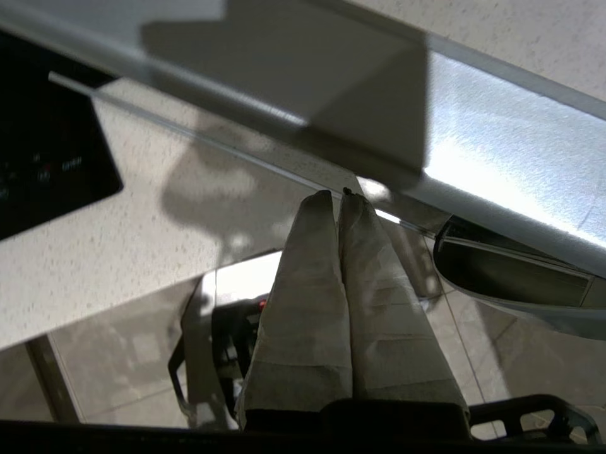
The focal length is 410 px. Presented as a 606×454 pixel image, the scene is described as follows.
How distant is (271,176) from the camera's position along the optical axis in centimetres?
36.0

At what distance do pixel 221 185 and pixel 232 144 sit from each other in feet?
0.124

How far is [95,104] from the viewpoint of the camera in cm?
36.3

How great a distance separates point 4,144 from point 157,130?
148 mm

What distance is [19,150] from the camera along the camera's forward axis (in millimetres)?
367

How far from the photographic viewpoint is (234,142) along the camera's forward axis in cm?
36.0

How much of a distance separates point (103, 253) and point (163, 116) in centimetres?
13.8

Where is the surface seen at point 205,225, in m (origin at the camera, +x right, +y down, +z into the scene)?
(-0.089, -0.001, 0.365)

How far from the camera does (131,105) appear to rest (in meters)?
0.362

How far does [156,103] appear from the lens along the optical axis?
0.362 meters

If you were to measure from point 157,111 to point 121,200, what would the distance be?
8.8 cm

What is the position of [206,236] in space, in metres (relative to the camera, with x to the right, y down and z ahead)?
(-0.088, 0.009, 0.365)

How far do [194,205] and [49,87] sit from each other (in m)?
0.172

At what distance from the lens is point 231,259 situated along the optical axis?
364 millimetres

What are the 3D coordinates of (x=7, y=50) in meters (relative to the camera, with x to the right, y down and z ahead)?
(-0.274, -0.164, 0.364)

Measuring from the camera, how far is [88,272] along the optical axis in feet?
1.211

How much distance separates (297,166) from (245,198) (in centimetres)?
5.5

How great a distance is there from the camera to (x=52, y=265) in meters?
0.372
